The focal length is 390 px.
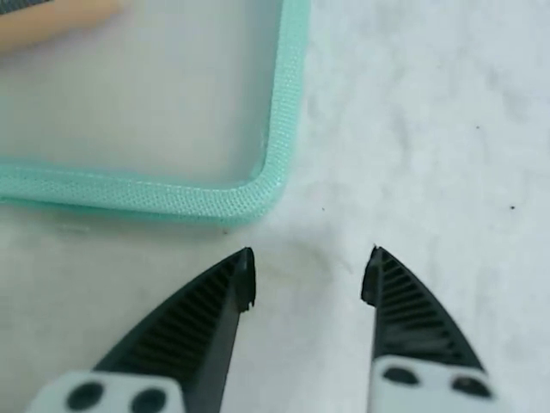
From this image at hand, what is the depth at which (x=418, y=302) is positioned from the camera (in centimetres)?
10.5

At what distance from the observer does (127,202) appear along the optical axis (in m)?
0.139

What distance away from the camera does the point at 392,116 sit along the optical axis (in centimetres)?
17.0

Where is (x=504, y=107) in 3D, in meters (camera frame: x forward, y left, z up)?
(0.174, -0.099, 0.044)

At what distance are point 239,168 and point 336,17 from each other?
82 mm

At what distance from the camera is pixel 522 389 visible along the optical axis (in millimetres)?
158

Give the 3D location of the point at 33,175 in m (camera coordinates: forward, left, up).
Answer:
(0.140, 0.089, 0.011)

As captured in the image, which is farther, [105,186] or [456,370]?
[105,186]

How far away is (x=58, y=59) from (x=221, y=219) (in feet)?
0.310

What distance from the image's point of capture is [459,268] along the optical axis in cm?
16.3

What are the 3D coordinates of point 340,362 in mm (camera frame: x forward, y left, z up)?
(153, -23, -61)

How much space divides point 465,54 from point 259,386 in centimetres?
16.8

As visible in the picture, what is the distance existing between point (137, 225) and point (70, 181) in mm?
28

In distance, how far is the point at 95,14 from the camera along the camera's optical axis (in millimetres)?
159

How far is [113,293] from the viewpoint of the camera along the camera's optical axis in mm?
149

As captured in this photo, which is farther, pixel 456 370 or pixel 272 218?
pixel 272 218

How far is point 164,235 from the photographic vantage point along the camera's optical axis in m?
0.152

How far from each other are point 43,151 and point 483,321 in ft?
0.624

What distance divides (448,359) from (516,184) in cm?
11.4

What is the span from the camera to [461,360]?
0.086 meters
